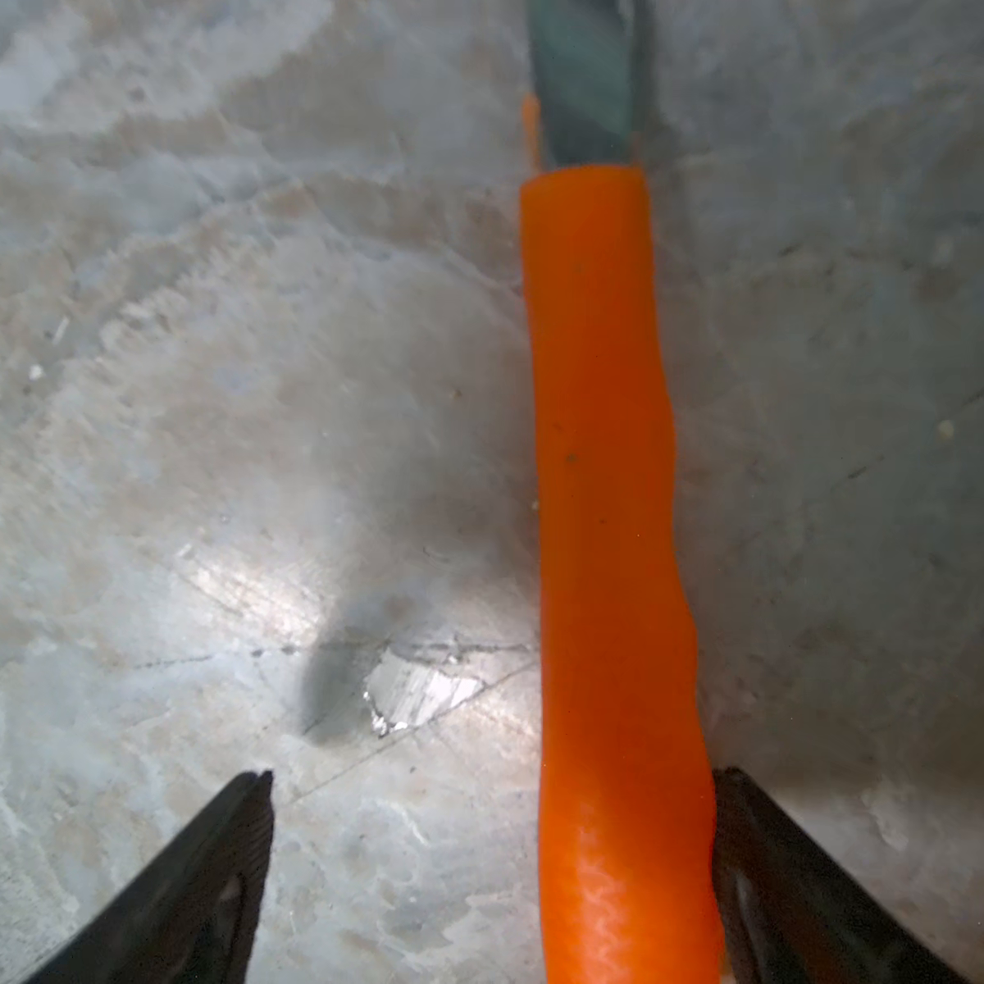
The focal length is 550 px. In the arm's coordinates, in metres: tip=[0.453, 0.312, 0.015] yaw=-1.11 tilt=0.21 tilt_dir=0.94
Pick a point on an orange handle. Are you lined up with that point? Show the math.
Orange handle: at (629, 913)
Spot straight below the gripper: (484, 764)
Error right in the picture ≈ 0.023 m
Error up in the picture ≈ 0.000 m
Picture right, in the arm's axes = (cos(yaw), sin(yaw)) = (cos(-1.11), sin(-1.11)) = (0.445, -0.896)
Picture up, in the arm's axes = (-sin(yaw), cos(yaw)) = (0.896, 0.445)
Move = error right * picture right + error up * picture up = 0.023 * (0.445, -0.896) + 0.000 * (0.896, 0.445) = (0.010, -0.021) m
New position = tip + move = (0.453, 0.312) + (0.010, -0.021) = (0.463, 0.291) m
Distance to move = sqrt(0.010^2 + (-0.021)^2) = 0.023 m
Lined up (within 0.02 m)? 0.023 >= 0.02, so no
